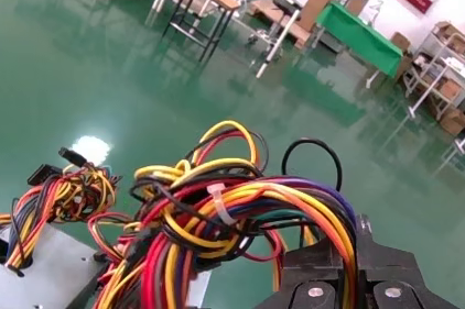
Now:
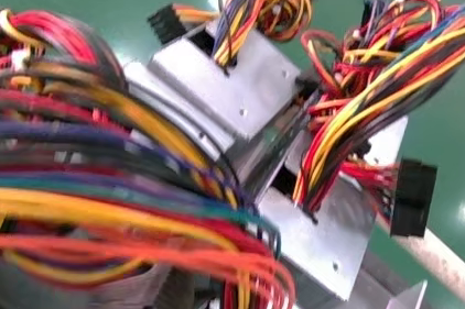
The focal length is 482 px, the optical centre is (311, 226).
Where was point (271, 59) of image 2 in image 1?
[67, 248]
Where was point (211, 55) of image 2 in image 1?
[4, 261]
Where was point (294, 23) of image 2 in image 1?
[100, 205]
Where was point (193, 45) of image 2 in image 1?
out of view
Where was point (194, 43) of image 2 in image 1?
out of view
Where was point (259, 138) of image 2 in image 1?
out of view
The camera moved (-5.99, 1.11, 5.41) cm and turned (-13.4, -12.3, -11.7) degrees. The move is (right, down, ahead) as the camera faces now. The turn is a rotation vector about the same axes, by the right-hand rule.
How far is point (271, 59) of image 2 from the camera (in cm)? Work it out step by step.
In image 1: (67, 248)
Lens distortion: small
With the camera's turn undone = (67, 248) rotated by (13.4, 12.3, 11.7) degrees = (193, 100)
Disparity in x = 193 - 271 = -78 px
Pixels from centre = 193 - 311 = -118 px
Depth = (focal length * move right - pixels from centre * move ahead) / disparity = (482 * (-5.99) - (-118) * 5.41) / (-78) = (-2887.18 - (-638.38)) / (-78) = -2248.8 / (-78) = 28.8 cm
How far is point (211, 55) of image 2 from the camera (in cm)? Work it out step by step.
In image 1: (4, 261)
Lens distortion: small
With the camera's turn undone = (4, 261) rotated by (13.4, 12.3, 11.7) degrees = (139, 102)
Disparity in x = 139 - 211 = -72 px
Pixels from centre = 139 - 311 = -172 px
Depth = (focal length * move right - pixels from centre * move ahead) / disparity = (482 * (-5.99) - (-172) * 5.41) / (-72) = (-2887.18 - (-930.52)) / (-72) = -1956.66 / (-72) = 27.2 cm
